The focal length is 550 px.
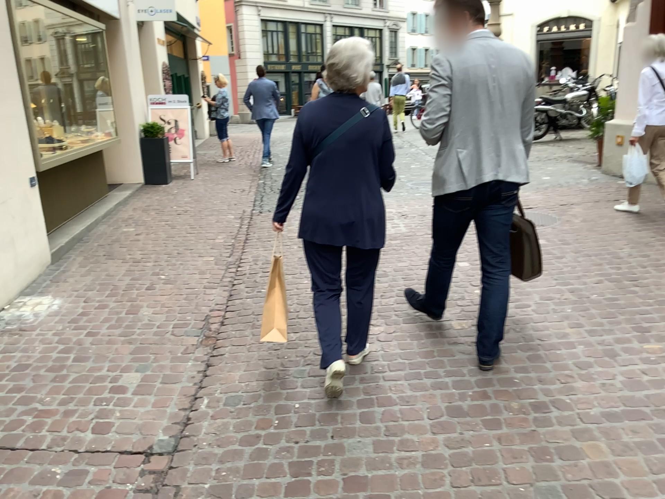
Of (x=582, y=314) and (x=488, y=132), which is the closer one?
(x=488, y=132)

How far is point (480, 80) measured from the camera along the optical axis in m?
2.42

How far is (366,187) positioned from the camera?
242cm

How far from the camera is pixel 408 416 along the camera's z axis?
2.42 metres

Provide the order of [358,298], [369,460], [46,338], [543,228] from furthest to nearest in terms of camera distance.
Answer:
[543,228] → [46,338] → [358,298] → [369,460]

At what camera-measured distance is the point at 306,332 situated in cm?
341

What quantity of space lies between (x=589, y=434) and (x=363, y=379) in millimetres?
1031

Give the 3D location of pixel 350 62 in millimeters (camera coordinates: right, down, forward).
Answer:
(98, -771, 2273)

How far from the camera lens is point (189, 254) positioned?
493cm

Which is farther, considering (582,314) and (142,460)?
(582,314)

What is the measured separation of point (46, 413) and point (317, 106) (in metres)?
1.89

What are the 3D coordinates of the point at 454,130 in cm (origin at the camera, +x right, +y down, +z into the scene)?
(57, -54, 248)

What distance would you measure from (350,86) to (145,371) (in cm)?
184

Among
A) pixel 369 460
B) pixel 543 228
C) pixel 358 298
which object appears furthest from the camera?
pixel 543 228

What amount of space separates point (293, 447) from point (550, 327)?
165 cm

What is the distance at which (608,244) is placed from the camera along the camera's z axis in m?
4.40

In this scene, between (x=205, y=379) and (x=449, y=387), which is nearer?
(x=449, y=387)

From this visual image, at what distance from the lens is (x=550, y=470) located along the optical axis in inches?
79.4

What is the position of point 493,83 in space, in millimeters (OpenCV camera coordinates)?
(734, -733, 2430)

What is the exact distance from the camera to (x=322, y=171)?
2.45m

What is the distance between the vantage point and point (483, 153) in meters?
2.50

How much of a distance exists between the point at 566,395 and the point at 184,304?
8.27 feet

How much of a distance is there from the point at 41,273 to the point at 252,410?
2.83 metres
